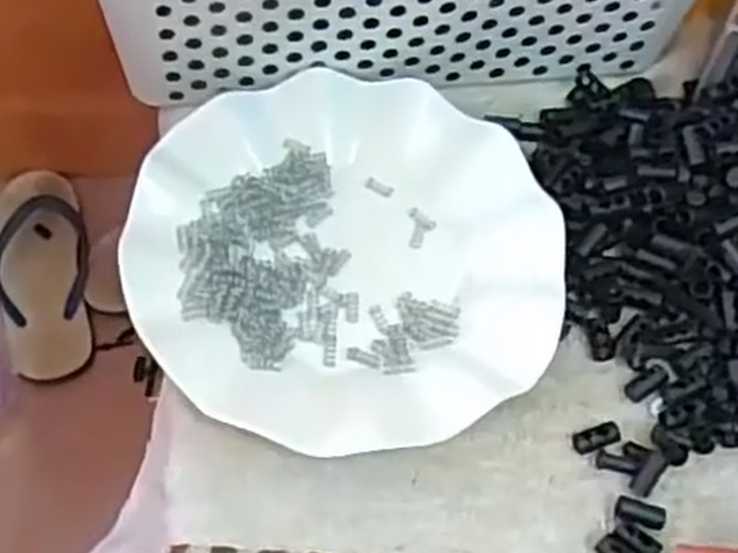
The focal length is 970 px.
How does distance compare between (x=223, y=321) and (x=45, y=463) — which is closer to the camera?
(x=223, y=321)

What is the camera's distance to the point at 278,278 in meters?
0.415

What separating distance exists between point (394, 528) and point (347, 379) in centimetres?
6.2

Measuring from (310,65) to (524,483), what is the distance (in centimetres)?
21.2

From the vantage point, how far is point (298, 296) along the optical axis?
1.358 ft

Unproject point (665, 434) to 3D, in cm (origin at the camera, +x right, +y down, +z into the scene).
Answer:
(12.0, 6.4, 39.7)

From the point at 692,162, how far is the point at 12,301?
69.0 cm

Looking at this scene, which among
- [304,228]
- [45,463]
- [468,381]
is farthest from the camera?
[45,463]

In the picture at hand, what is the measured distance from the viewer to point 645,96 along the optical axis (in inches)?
18.63

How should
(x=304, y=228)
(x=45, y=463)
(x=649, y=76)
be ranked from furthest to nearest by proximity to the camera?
(x=45, y=463) → (x=649, y=76) → (x=304, y=228)

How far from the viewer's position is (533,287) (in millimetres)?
415

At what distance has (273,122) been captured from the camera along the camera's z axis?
1.477 ft

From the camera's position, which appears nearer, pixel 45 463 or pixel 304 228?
pixel 304 228

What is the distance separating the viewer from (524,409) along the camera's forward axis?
40.3 centimetres

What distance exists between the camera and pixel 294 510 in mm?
378

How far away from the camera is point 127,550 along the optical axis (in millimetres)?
458

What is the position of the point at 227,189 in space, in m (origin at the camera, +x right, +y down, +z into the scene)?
(-0.064, -0.039, 0.432)

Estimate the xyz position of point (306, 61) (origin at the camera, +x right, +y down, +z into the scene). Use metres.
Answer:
(-0.029, -0.100, 0.448)

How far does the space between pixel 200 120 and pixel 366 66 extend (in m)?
0.083

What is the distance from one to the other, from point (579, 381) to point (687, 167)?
4.19 inches

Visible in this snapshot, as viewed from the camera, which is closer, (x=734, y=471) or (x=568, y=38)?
(x=734, y=471)

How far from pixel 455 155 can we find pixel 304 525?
0.183 m

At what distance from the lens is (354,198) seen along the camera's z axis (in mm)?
445
